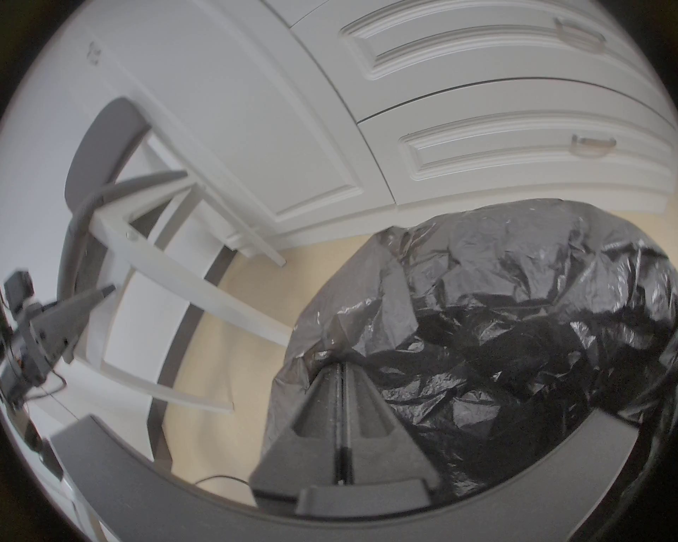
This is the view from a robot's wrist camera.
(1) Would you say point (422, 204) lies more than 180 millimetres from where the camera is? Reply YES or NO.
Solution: YES.
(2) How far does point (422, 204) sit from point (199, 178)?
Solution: ~62.1 centimetres.
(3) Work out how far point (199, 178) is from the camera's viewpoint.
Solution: ~43.5 centimetres.
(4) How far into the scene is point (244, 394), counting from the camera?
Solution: ~39.7 centimetres.
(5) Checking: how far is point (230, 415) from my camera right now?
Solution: ~37.7 centimetres.
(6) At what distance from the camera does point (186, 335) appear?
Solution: ~74.7 centimetres.
